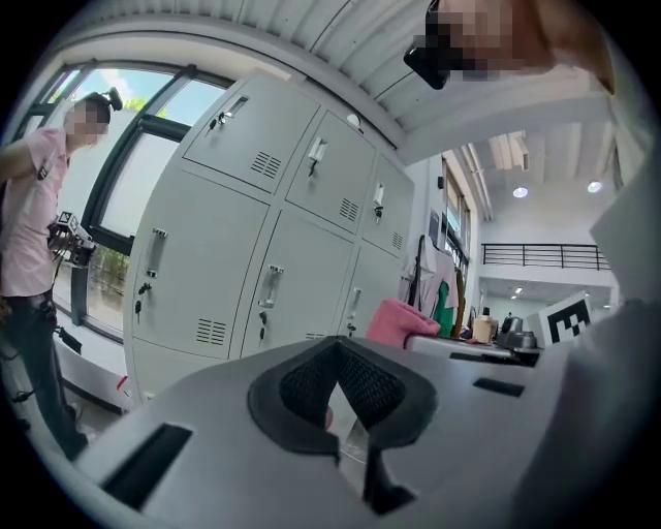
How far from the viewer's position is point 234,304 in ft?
1.10

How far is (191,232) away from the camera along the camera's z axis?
27.6 centimetres

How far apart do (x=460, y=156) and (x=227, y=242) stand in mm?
4997

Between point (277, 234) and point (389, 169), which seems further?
point (389, 169)

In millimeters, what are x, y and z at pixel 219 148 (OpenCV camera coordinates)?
(-285, -289, 287)

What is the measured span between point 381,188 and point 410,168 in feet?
4.47

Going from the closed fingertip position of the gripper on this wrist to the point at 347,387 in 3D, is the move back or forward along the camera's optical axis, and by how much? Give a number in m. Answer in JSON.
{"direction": "back", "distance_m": 0.022}

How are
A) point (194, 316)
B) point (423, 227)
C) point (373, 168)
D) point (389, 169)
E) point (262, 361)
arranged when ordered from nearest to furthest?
point (262, 361) → point (194, 316) → point (373, 168) → point (389, 169) → point (423, 227)

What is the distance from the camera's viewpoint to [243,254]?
13.54 inches

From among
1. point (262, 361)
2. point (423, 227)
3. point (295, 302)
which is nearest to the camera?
point (262, 361)

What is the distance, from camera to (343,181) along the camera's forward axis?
0.49 metres

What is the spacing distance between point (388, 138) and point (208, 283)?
70.75 inches

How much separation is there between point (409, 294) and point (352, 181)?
1.05 meters

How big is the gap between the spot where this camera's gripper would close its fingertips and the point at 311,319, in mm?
367

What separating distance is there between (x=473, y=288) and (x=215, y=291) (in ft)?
20.05

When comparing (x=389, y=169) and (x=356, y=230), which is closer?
(x=356, y=230)

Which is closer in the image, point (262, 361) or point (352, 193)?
point (262, 361)

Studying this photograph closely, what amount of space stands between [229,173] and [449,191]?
15.710ft

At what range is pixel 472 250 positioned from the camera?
13.586 ft

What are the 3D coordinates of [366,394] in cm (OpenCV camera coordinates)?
(1.9, 7.5, 7.3)

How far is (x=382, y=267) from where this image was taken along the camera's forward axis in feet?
2.02

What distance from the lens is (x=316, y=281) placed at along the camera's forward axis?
0.46 metres

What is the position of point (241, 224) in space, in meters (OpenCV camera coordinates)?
(-0.220, -0.092, 0.338)

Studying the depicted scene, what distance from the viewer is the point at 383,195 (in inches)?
23.89

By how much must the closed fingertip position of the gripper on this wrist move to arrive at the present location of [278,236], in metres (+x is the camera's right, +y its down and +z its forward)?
(-0.149, -0.123, 0.279)

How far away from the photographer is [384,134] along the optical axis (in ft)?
3.98

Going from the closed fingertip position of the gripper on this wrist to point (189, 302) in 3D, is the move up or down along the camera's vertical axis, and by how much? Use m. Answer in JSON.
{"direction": "down", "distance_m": 0.037}
